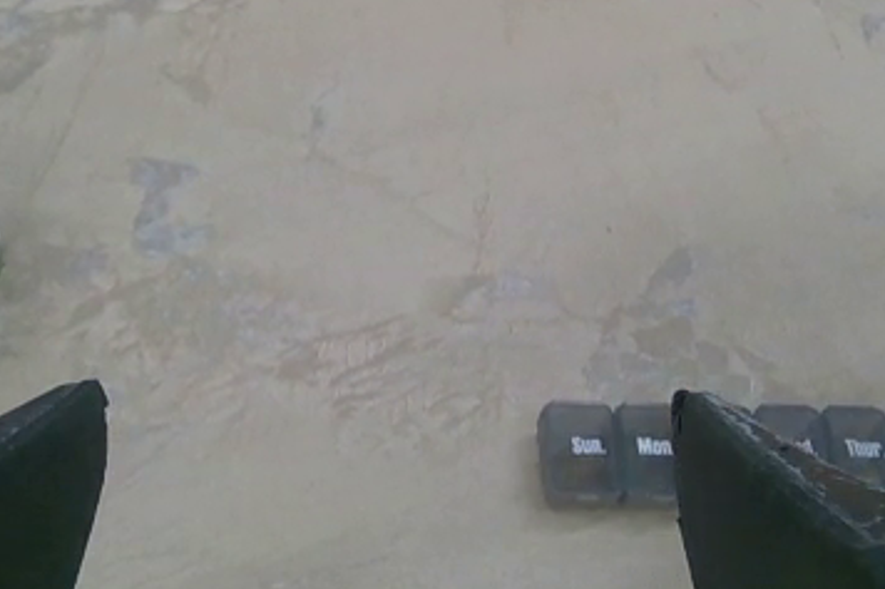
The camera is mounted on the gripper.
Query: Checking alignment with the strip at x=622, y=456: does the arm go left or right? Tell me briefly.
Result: Right, judging by the image.
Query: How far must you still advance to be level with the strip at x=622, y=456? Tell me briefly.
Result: 10.6 centimeters forward.
